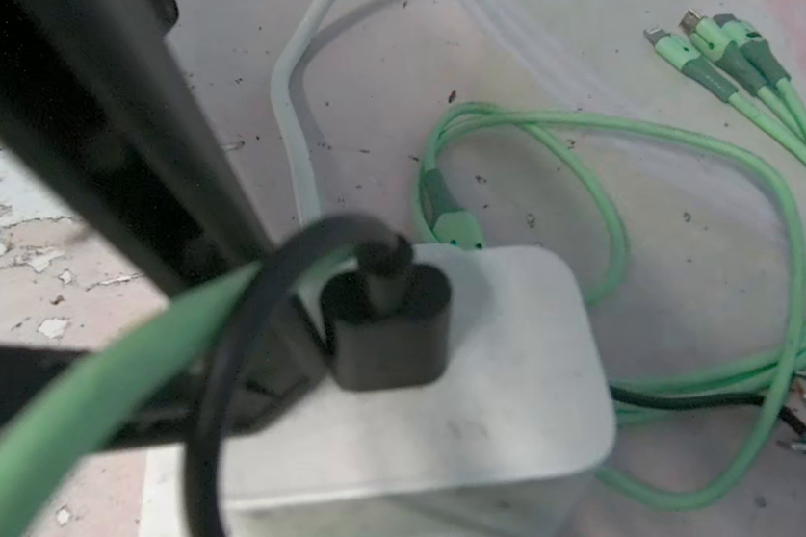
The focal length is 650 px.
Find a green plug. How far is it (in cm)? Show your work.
Position in the image: (669, 46)
Edge pixels: (650, 29), (731, 96)
Size in the image = sqrt((731 - 650)**2 + (96 - 29)**2) = 105 px
Real size ~ 3.8 cm
Depth = focal length * real size / size in the image = 650 * 3.8 / 105 = 23.5 cm
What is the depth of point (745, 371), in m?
0.177
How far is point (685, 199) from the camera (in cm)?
20.6
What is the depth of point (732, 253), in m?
0.196
